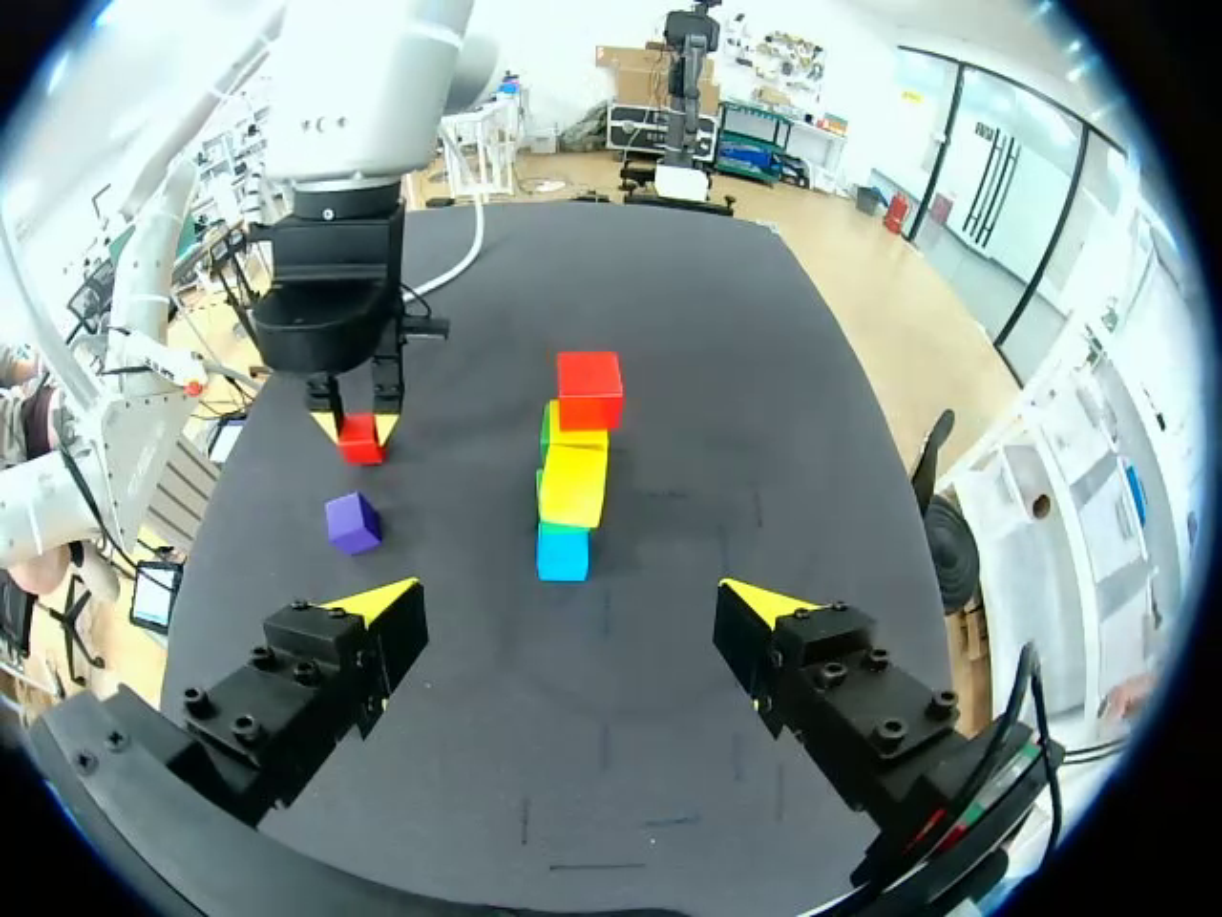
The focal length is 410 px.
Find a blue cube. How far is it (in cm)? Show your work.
Location: (562, 553)
Opposite edges: (537, 552), (589, 552)
Size in pixels = 589 - 537 = 52 px
Actual size ≈ 3.1 cm
Depth = focal length × actual size / size in pixels = 410 × 3.1 / 52 = 24.4 cm
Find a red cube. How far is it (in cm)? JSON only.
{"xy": [592, 390], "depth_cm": 19.0}
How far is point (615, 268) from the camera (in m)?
0.465
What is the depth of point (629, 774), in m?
0.179
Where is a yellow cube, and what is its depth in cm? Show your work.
Location: (575, 472)
Opposite edges: (567, 524), (578, 448)
Size in pixels = √((578 - 567)² + (524 - 448)²) = 77 px
Actual size ≈ 3.8 cm
Depth = focal length × actual size / size in pixels = 410 × 3.8 / 77 = 20.2 cm
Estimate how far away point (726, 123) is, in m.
2.797
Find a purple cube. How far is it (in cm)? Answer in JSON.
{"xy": [354, 530], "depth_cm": 23.2}
